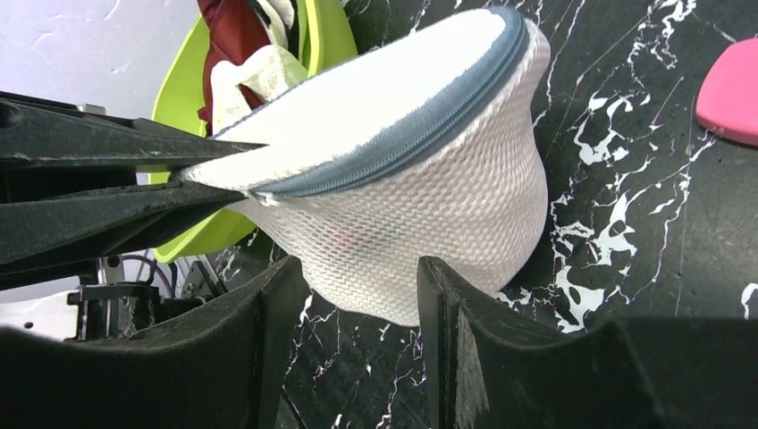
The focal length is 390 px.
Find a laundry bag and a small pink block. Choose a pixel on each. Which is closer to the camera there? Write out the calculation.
Laundry bag: at (393, 178), depth: about 12.7 cm
Small pink block: at (728, 98), depth: about 16.7 cm
Compare the depths: 12.7 < 16.7
Answer: laundry bag
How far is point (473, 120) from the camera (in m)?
0.128
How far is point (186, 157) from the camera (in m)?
0.134
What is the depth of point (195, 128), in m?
0.578
